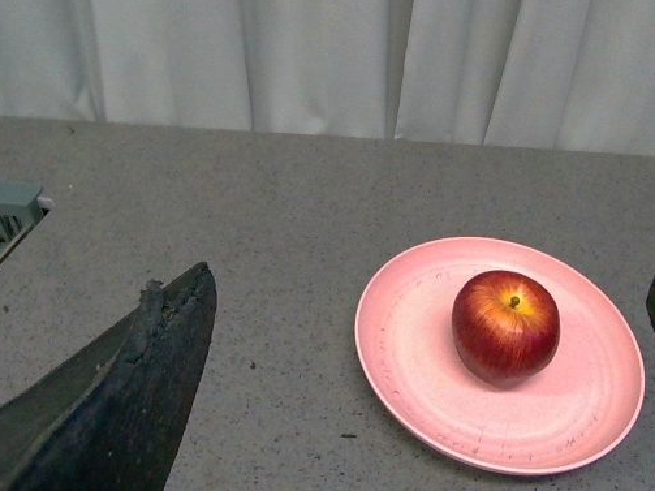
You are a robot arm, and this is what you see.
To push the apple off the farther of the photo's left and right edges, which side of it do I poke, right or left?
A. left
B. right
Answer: B
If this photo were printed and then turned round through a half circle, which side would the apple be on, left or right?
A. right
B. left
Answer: B
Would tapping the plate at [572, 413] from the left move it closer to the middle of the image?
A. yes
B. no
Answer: B
